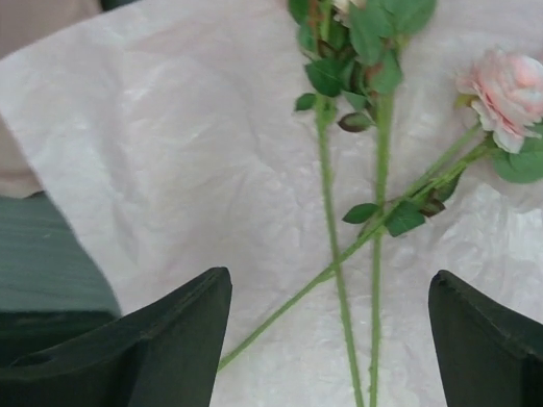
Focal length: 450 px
The arm's lateral step to align the jaws with the bloom near [508, 84] is 4.7 in to the right.
Along where the gripper points, the separation between its tips and the bouquet is 6.8 in.
For the fingertips to be even with the bloom near [508, 84], the arm must advance 7.1 in.
